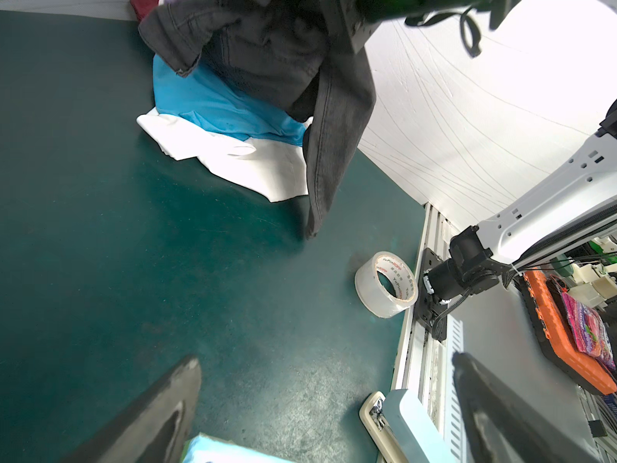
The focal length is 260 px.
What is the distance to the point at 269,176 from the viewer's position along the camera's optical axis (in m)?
0.44

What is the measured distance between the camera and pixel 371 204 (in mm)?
603

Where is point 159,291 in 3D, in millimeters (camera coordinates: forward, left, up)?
(285, 155, -58)

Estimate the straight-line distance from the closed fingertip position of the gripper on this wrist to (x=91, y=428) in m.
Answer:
0.23

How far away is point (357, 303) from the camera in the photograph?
41.4 cm

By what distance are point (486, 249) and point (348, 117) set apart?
308 millimetres

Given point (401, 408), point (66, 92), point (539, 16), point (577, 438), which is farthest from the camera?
point (577, 438)

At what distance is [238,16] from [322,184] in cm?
20.5

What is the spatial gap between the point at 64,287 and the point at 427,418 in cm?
37.8

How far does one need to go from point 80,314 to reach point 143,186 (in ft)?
0.50

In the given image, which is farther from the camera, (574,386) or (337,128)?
(574,386)

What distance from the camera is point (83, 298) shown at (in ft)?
0.83

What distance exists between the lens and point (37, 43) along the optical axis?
1.218 ft

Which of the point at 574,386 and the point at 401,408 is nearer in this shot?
the point at 401,408

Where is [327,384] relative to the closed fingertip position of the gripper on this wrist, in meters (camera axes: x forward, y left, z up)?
(0.225, -0.017, -0.126)

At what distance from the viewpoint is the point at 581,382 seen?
60.1cm

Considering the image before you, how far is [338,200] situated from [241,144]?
223 mm

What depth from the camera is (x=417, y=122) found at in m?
0.66

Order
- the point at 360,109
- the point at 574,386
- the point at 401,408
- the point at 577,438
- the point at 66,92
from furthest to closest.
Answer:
the point at 574,386 → the point at 577,438 → the point at 66,92 → the point at 360,109 → the point at 401,408

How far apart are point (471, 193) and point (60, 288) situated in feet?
2.73

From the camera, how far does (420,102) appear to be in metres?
0.63

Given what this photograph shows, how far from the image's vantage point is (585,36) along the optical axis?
451 millimetres

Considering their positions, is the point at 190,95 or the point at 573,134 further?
the point at 573,134

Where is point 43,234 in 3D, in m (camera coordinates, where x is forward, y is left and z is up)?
(0.263, 0.248, -0.002)

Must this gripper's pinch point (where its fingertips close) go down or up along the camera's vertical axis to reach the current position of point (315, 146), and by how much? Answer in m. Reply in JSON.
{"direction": "up", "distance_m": 0.157}

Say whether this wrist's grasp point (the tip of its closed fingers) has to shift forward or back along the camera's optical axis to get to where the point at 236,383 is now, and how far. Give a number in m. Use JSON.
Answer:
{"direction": "forward", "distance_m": 0.180}

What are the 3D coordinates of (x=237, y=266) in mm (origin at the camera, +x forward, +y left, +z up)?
(345, 90, -42)
